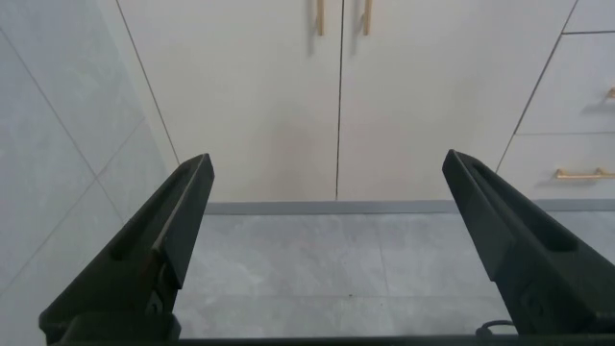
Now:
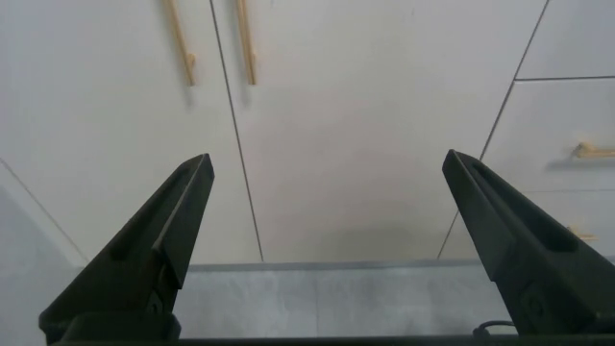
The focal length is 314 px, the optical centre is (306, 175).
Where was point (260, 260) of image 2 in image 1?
[334, 198]
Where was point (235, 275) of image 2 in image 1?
[303, 219]
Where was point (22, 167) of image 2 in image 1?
[170, 107]
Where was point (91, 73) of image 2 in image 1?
[250, 28]
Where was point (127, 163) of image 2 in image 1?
[252, 104]
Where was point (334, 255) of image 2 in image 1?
[396, 194]
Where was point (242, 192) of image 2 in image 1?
[335, 131]
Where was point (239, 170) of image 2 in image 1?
[337, 111]
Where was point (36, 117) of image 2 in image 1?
[197, 63]
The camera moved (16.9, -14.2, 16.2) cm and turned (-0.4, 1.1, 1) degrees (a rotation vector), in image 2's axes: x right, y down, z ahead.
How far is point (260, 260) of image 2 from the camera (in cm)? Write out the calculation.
Same point in image 1: (334, 198)
Lens distortion: small
Without the rotation = (334, 198) rotated by (0.4, -1.1, -1) degrees = (328, 195)
Parallax in x = 328 - 260 = 68 px
Pixels from centre = 328 - 306 = 22 px
Depth = (focal length × move right - pixels from centre × move ahead) / parallax = (314 × 16.9 - 22 × 16.2) / 68 = (5306.6 - 356.4) / 68 = 4950.2 / 68 = 72.8 cm
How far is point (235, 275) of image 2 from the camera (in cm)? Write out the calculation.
Same point in image 1: (303, 219)
Lens distortion: small
Without the rotation = (303, 219) rotated by (0.4, -1.1, -1) degrees = (298, 217)
Parallax in x = 298 - 235 = 63 px
Pixels from centre = 298 - 306 = -8 px
Depth = (focal length × move right - pixels from centre × move ahead) / parallax = (314 × 16.9 - (-8) × 16.2) / 63 = (5306.6 - (-129.6)) / 63 = 5436.2 / 63 = 86.3 cm
